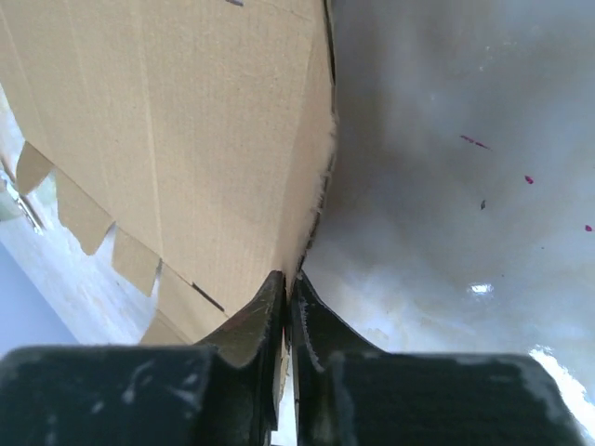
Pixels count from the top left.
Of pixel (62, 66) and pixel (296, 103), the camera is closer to pixel (296, 103).
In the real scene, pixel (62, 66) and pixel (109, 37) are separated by 6.7 centimeters, point to point.
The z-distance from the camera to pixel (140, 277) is 29.2 centimeters.
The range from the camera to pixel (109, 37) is 16.6 centimeters.
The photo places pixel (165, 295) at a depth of 27.9 centimeters.
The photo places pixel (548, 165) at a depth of 8.4 centimeters.
